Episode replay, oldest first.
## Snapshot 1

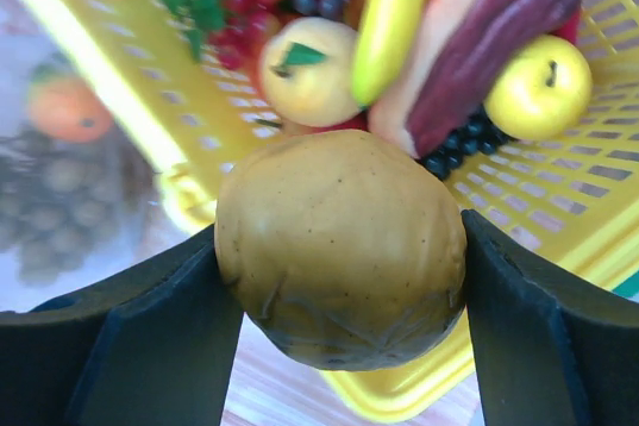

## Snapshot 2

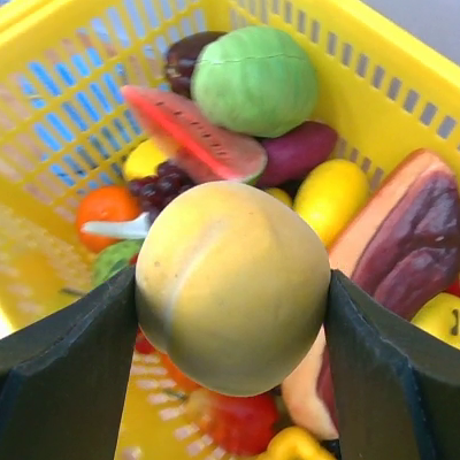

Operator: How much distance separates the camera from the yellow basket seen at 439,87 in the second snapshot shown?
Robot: About 0.289 m.
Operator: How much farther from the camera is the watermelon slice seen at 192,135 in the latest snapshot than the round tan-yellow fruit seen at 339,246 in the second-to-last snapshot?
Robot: 0.257 m.
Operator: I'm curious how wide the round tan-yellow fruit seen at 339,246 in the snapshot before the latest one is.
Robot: About 0.061 m.
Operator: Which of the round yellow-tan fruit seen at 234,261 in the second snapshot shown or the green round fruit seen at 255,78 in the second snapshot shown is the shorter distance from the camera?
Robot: The round yellow-tan fruit.
